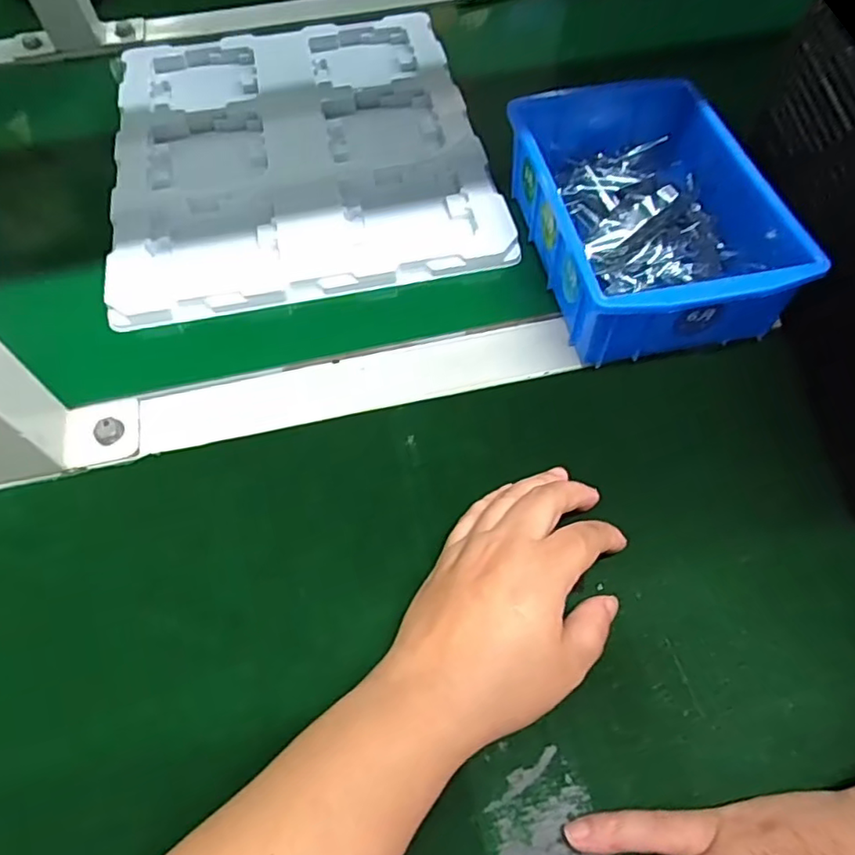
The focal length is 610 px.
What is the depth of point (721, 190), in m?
0.366
